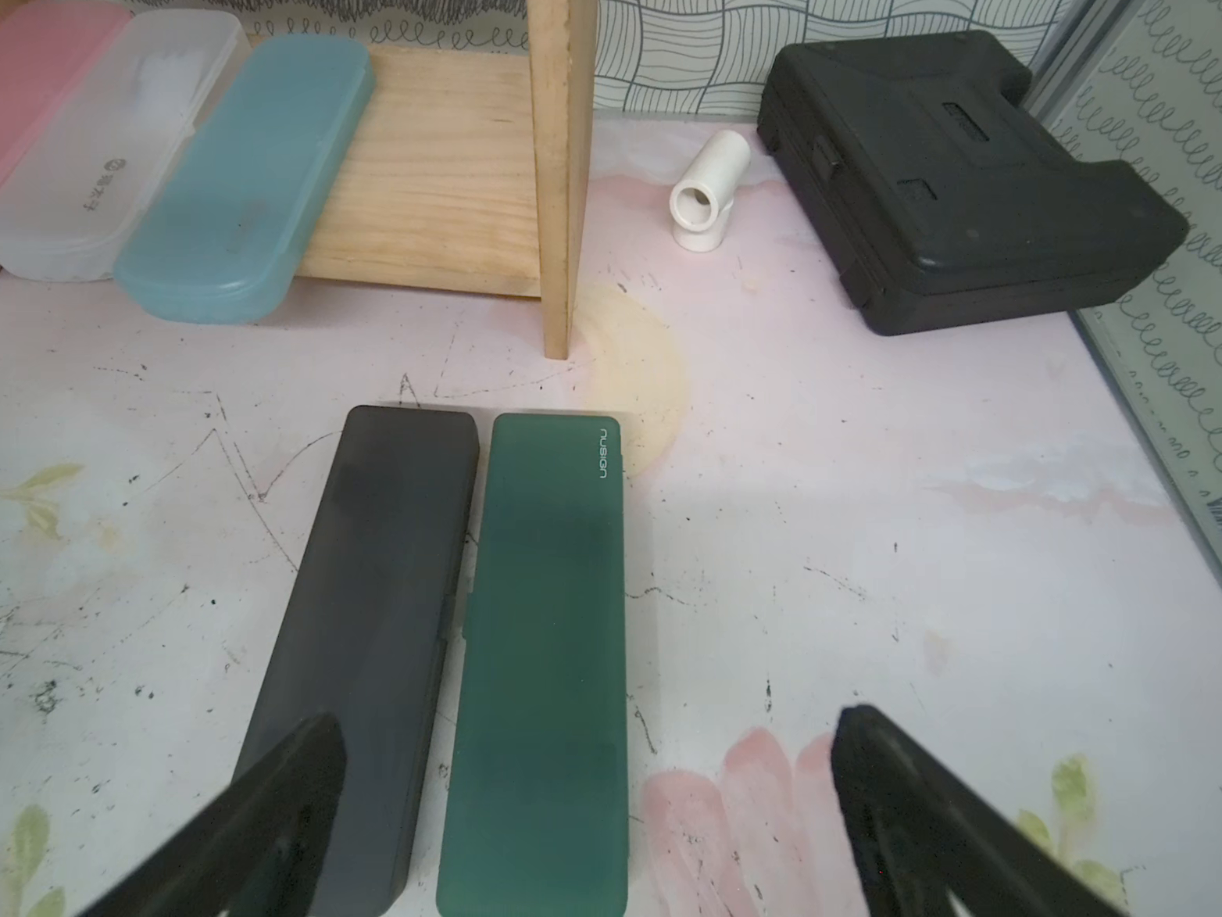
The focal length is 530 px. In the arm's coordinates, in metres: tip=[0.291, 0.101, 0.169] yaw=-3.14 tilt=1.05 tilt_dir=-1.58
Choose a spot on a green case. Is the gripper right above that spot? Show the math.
Green case: at (536, 814)
Where the gripper would land: (574, 777)
Offset right in the picture ≈ -0.014 m
Offset up in the picture ≈ -0.011 m
Picture right, in the arm's axes = (cos(yaw), sin(yaw)) = (cos(-3.14), sin(-3.14)) = (-1.000, -0.002)
Picture up, in the arm's axes = (-sin(yaw), cos(yaw)) = (0.002, -1.000)
Move = offset right · picture right + offset up · picture up = -0.014 · (-1.000, -0.002) + (-0.011) · (0.002, -1.000) = (0.014, 0.011) m
Goal = tip + move = (0.291, 0.101) + (0.014, 0.011) = (0.305, 0.112) m
Distance to move = √(0.014² + 0.011²) = 0.018 m
Lined up (within 0.02 m)? 0.018 < 0.02, so yes
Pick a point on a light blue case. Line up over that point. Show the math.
Light blue case: at (212, 254)
Where the gripper would land: (574, 777)
Offset right in the picture ≈ -0.178 m
Offset up in the picture ≈ 0.192 m
Picture right, in the arm's axes = (cos(yaw), sin(yaw)) = (cos(-3.14), sin(-3.14)) = (-1.000, -0.002)
Picture up, in the arm's axes = (-sin(yaw), cos(yaw)) = (0.002, -1.000)
Move = offset right · picture right + offset up · picture up = -0.178 · (-1.000, -0.002) + 0.192 · (0.002, -1.000) = (0.178, -0.192) m
Goal = tip + move = (0.291, 0.101) + (0.178, -0.192) = (0.469, -0.091) m
Distance to move = √(0.178² + (-0.192)²) = 0.262 m
Lined up before the move (within 0.02 m)? 0.262 ≥ 0.02, so no
